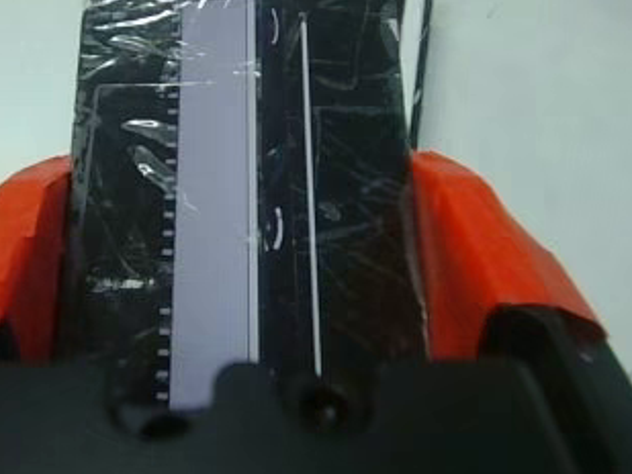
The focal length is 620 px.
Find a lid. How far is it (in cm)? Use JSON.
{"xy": [240, 184], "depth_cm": 11.1}
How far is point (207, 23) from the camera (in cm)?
12.3
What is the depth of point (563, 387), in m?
0.073
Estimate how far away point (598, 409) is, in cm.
6.9
